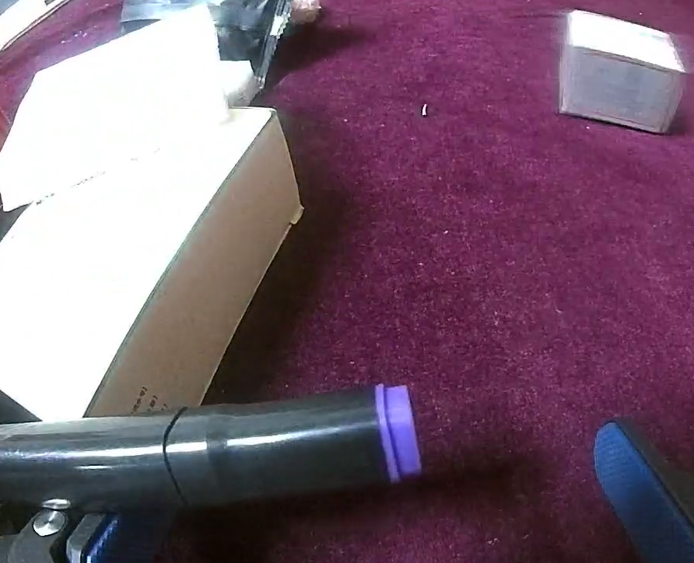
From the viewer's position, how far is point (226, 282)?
12.7 cm

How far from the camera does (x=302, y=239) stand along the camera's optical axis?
0.161m

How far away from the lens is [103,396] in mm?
89

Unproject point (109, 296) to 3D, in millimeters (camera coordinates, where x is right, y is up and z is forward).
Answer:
(-54, -3, 99)

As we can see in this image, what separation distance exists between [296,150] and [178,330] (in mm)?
103

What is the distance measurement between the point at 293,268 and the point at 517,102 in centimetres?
12.2

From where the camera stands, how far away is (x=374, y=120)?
0.193 metres

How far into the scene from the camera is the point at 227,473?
0.072 metres

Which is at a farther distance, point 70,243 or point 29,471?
point 70,243

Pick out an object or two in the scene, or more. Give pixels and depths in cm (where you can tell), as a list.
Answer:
- small grey box (621,82): 15.3 cm
- white carton (123,281): 10.1 cm
- white foam slab (114,119): 12.4 cm
- purple band (399,433)

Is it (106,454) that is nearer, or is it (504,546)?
(106,454)

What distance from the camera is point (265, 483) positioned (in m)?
0.073

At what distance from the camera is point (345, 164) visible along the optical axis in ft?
0.588

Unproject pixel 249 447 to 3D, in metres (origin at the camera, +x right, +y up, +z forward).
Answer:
(-0.016, -0.026, 0.073)

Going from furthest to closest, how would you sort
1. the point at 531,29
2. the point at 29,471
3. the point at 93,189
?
the point at 531,29 → the point at 93,189 → the point at 29,471

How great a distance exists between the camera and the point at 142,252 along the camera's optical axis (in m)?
0.105

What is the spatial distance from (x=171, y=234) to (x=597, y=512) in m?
0.123

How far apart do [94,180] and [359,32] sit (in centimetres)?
18.0
